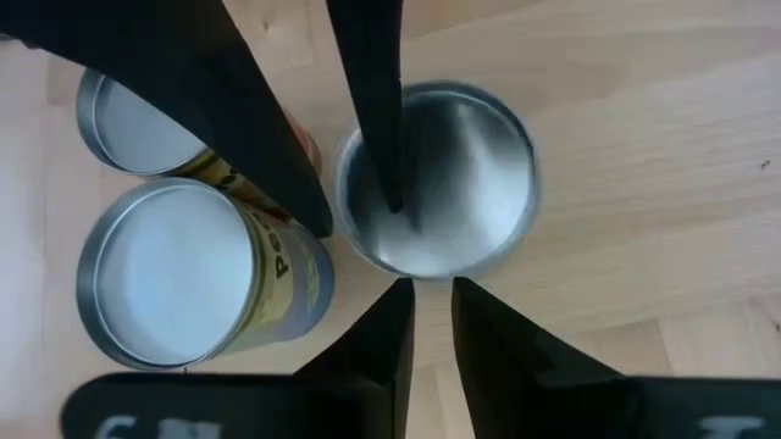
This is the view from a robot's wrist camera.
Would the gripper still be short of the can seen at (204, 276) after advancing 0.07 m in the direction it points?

nope

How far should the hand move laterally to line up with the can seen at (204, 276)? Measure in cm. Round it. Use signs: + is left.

8

